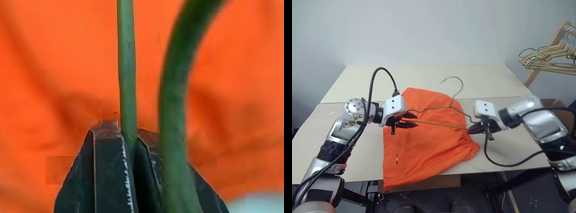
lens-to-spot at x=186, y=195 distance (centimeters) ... 6.4
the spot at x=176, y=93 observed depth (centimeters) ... 6.9
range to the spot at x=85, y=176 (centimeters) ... 6.9
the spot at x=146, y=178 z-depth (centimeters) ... 7.0
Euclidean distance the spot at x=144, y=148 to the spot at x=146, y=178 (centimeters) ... 0.8
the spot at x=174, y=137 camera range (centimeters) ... 6.9
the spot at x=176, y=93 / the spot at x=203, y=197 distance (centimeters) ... 2.0
